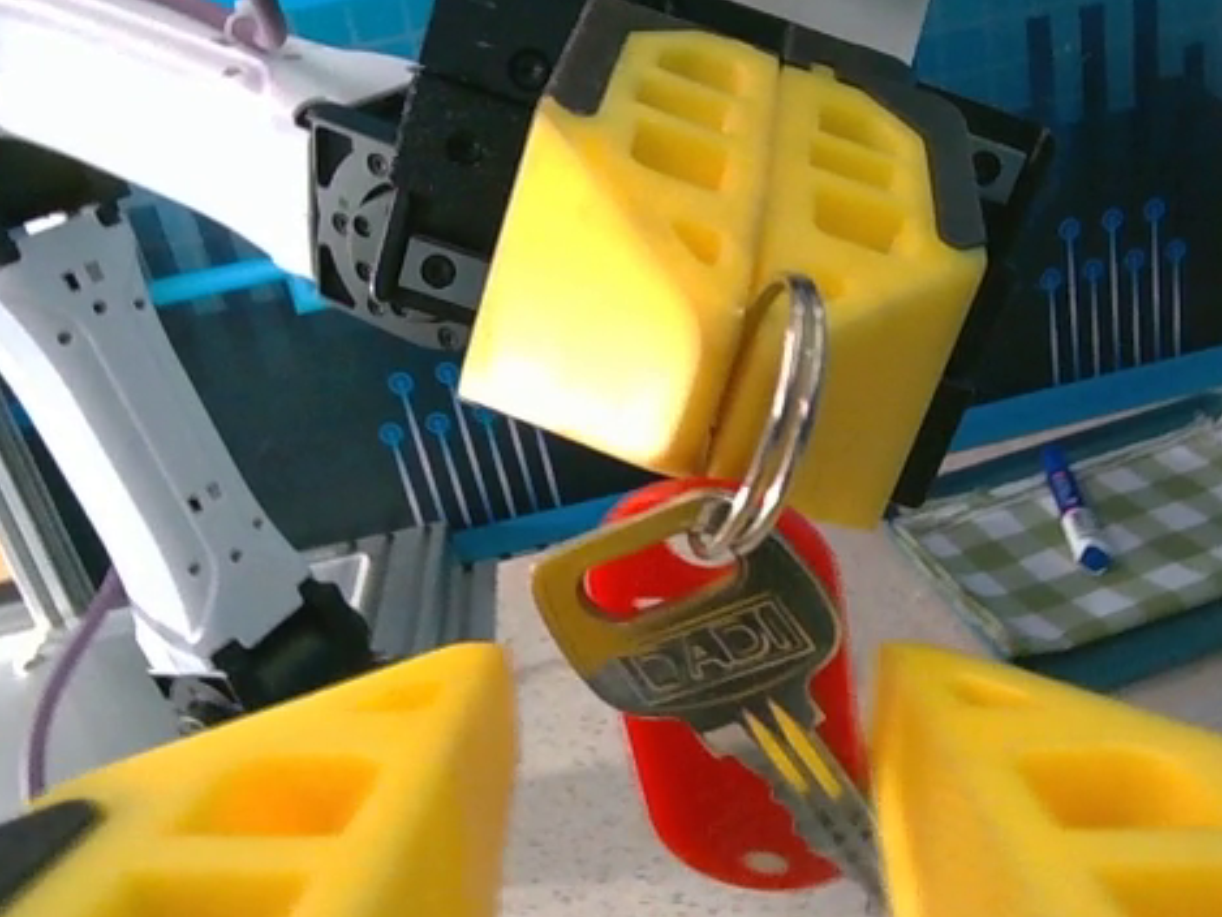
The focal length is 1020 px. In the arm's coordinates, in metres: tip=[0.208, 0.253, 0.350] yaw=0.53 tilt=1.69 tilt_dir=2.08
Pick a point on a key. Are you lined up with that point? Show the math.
Key: at (694, 652)
Spot straight below the gripper: (688, 694)
Gap right in the image ~ 0.000 m
Gap up in the image ~ 0.007 m
Image right, in the arm's axes = (cos(yaw), sin(yaw)) = (cos(0.53), sin(0.53)) = (0.863, 0.506)
Image up, in the arm's axes = (-sin(yaw), cos(yaw)) = (-0.506, 0.863)
Move = gap right * image right + gap up * image up = 0.000 * (0.863, 0.506) + 0.007 * (-0.506, 0.863) = (-0.004, 0.006) m
New position = tip + move = (0.208, 0.253) + (-0.004, 0.006) = (0.204, 0.259) m
Length of the move = sqrt((-0.004)**2 + 0.006**2) = 0.007 m
Lined up (within 0.02 m)? 0.007 < 0.02, so yes
